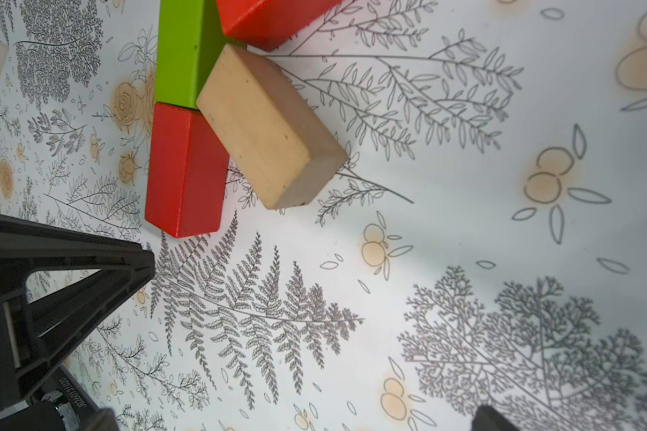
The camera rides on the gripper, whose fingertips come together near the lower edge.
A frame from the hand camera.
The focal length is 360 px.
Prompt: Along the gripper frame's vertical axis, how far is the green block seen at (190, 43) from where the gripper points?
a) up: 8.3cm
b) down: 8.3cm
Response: a

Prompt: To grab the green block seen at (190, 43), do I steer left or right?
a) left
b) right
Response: a

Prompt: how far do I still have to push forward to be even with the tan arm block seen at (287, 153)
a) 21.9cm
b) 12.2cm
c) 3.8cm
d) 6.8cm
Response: d

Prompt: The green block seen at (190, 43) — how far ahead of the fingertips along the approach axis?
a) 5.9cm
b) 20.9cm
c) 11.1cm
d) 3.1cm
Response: c

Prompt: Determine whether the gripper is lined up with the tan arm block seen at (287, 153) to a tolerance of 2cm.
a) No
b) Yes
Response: a

